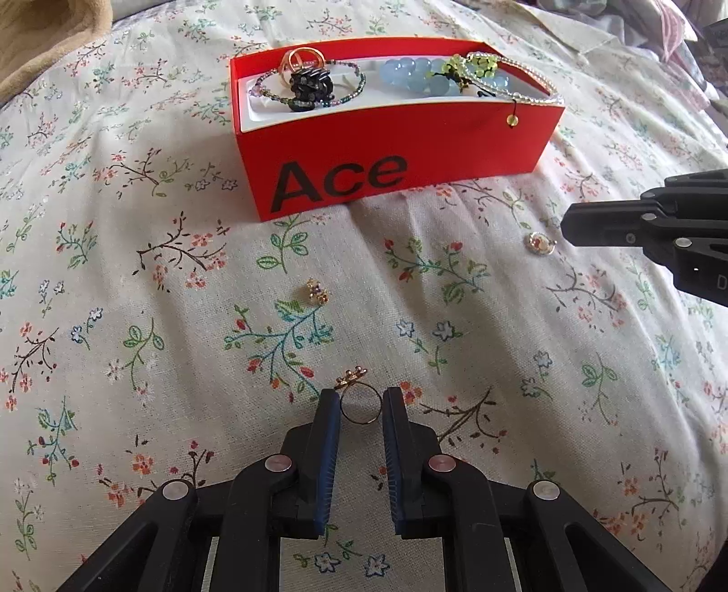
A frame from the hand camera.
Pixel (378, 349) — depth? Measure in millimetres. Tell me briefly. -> The distance between the lens and pixel (378, 349) is 141 mm.
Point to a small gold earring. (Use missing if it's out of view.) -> (317, 289)
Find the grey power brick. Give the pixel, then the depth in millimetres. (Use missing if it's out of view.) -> missing
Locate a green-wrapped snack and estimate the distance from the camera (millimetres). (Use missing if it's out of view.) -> missing
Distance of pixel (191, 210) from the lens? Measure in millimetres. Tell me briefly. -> Pixel (191, 210) appears at a camera distance of 164 mm.
